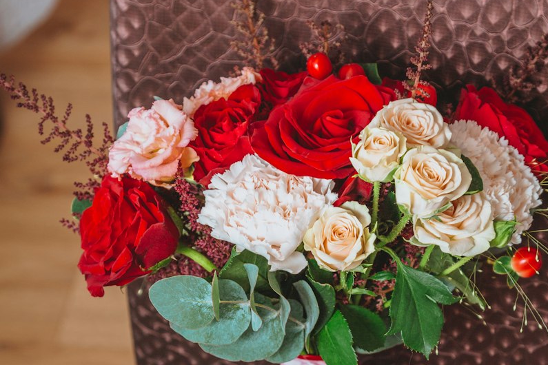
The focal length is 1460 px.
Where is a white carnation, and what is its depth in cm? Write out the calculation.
Location: (265, 210)
Endpoints: (204, 193), (312, 222)
Size in the image = √((312 − 204)² + (222 − 193)²) = 112 px
Actual size ≈ 6.5 cm
Distance from the camera = focal length × actual size / size in the image = 1460 × 6.5 / 112 = 84.7 cm
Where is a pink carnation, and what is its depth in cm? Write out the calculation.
Location: (153, 143)
Endpoints: (116, 176), (185, 114)
Size in the image = √((185 − 116)² + (176 − 114)²) = 93 px
Actual size ≈ 5.6 cm
Distance from the camera = focal length × actual size / size in the image = 1460 × 5.6 / 93 = 87.9 cm
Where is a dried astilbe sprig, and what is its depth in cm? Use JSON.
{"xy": [246, 5], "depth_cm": 92.6}
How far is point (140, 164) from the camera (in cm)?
87.1
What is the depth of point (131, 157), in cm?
87.4
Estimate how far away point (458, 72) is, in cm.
96.6
